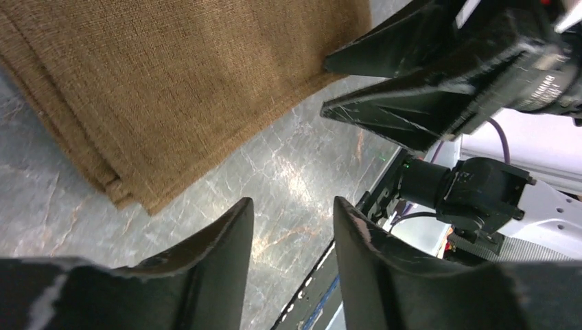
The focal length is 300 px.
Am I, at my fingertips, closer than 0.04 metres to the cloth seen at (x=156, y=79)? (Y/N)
N.
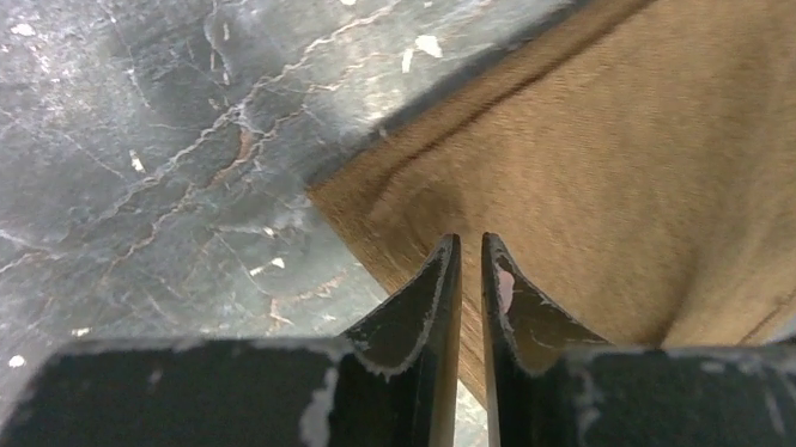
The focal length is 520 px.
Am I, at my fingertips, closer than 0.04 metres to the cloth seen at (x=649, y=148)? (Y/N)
N.
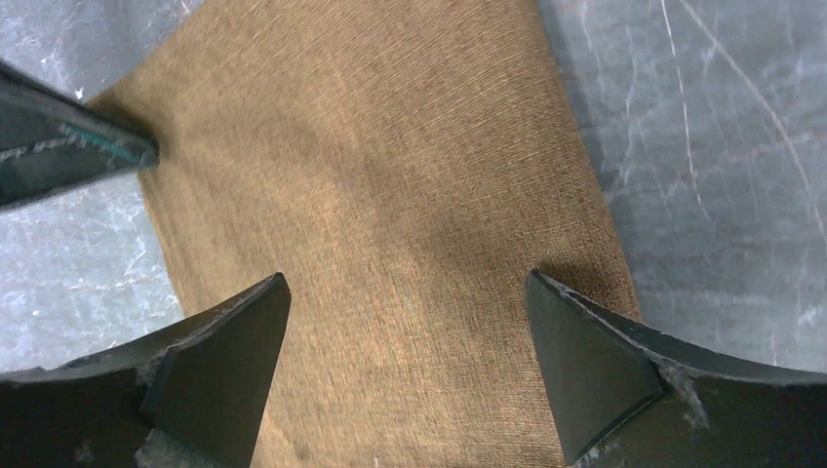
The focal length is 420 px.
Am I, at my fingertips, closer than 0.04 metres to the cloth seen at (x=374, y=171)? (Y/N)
N.
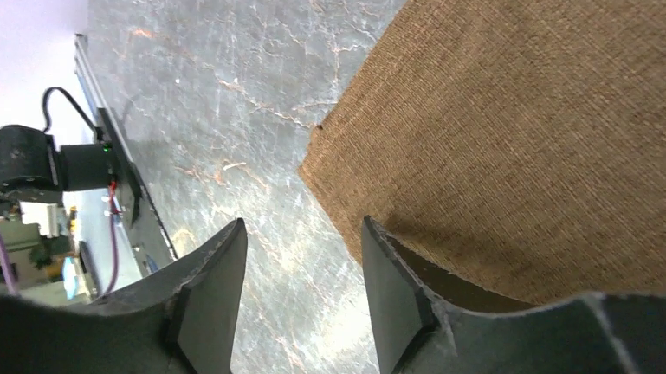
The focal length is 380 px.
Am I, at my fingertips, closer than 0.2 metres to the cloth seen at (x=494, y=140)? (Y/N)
Y.
